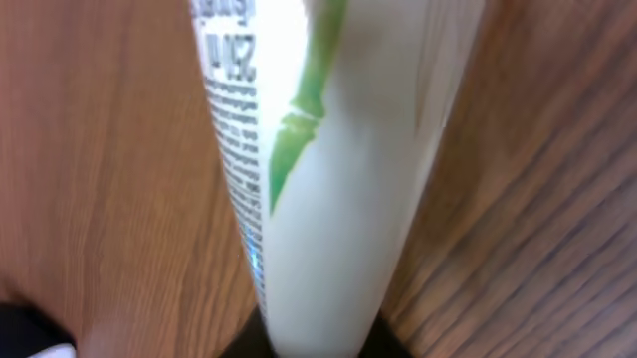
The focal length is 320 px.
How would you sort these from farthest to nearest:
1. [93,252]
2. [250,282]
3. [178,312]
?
1. [93,252]
2. [178,312]
3. [250,282]

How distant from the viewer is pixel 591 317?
0.121 m

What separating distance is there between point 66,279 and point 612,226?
0.378 metres

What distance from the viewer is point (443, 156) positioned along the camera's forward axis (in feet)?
0.430

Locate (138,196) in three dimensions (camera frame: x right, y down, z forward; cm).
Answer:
(-11.9, 1.3, 21.6)

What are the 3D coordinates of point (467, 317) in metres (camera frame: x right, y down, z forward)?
(0.067, 0.062, 0.142)

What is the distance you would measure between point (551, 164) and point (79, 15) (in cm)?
26.6

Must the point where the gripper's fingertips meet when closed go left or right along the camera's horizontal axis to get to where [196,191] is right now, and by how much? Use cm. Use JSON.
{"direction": "left", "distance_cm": 7.1}

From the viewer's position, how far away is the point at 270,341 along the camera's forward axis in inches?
2.45

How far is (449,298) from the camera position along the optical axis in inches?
5.64

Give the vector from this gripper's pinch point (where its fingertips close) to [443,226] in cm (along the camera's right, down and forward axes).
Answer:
(5.5, -1.4, 4.3)

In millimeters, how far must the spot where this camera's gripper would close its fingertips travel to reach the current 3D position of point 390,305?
77

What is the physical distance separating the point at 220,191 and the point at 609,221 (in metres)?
0.174

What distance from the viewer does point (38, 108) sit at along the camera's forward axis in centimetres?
24.1

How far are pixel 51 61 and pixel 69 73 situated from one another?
0.020 m

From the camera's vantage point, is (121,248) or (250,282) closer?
(250,282)

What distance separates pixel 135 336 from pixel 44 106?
19.2 cm

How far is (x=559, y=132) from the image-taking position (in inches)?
4.43

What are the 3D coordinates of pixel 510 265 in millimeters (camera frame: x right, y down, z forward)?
(79, 35, 130)

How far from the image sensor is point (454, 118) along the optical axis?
126 mm

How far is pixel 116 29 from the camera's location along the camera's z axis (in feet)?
0.621

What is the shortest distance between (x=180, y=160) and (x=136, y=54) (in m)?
0.067

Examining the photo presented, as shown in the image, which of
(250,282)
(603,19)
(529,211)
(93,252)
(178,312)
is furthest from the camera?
(93,252)

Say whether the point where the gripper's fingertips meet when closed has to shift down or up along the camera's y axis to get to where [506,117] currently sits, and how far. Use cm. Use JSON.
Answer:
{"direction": "up", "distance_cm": 5.7}

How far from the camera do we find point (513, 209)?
124 millimetres

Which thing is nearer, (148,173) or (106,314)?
(148,173)
